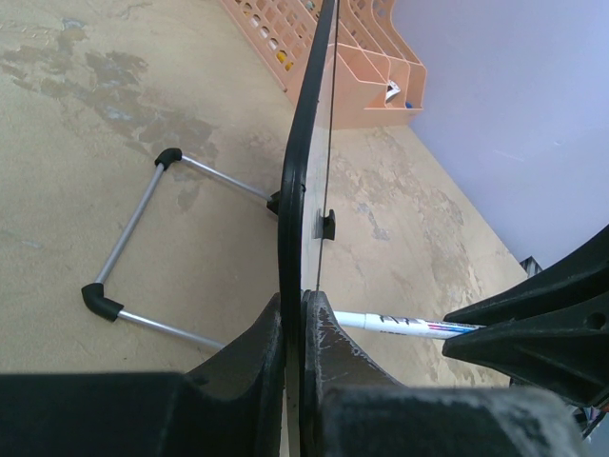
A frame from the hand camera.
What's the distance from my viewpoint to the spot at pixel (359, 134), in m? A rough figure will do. The spot at pixel (359, 134) sits about 0.61m away.
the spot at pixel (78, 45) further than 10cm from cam yes
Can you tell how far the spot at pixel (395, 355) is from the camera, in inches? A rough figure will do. Depth: 15in.
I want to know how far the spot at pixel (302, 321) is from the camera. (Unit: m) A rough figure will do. Looks like 0.11m.
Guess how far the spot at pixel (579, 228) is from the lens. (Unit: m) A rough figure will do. 0.72m from the camera.
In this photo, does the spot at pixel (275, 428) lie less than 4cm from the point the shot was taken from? no
